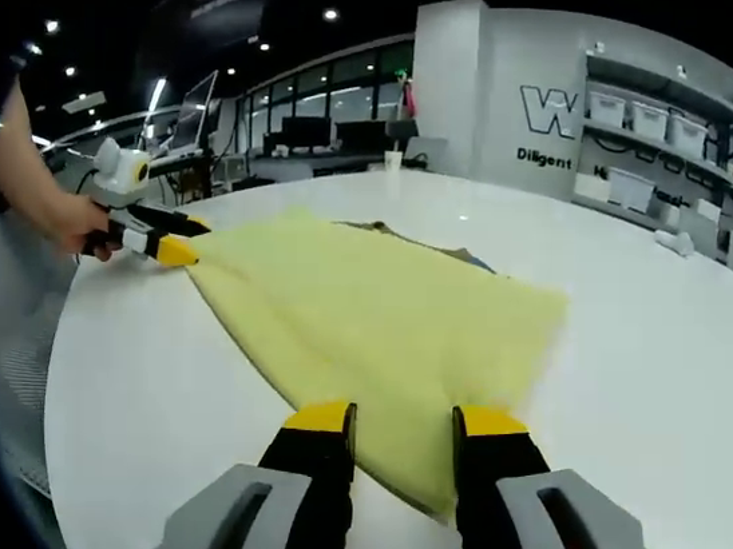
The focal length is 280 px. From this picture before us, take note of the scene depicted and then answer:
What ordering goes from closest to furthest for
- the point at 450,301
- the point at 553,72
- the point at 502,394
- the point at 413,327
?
the point at 502,394
the point at 413,327
the point at 450,301
the point at 553,72

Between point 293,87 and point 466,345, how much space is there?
19.214 ft

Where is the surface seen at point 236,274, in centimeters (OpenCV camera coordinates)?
(-12.2, 0.0, 24.5)

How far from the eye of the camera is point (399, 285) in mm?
226

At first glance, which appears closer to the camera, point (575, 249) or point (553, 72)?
point (575, 249)

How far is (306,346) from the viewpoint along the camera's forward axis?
16.3 centimetres

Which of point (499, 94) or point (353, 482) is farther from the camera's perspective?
point (499, 94)

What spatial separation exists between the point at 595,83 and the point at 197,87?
274.9cm

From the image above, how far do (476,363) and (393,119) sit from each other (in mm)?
2850

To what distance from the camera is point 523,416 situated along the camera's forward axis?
11.3cm

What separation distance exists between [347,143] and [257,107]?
347.0 cm

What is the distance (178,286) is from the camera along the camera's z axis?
231mm

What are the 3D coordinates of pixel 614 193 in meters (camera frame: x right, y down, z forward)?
(1.777, -0.615, 1.405)

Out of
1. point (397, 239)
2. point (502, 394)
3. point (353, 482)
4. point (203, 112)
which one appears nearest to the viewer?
point (353, 482)

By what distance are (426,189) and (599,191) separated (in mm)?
1591

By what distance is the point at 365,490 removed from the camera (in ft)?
0.285

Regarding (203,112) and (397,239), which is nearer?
(397,239)

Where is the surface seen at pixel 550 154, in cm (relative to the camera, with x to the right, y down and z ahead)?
(160.1, -109.5, 196.6)

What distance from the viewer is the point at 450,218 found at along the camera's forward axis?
441 mm

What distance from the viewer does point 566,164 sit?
6.213 feet

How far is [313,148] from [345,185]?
2532 mm

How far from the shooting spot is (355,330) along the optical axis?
17.5cm

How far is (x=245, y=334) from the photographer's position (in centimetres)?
17.2
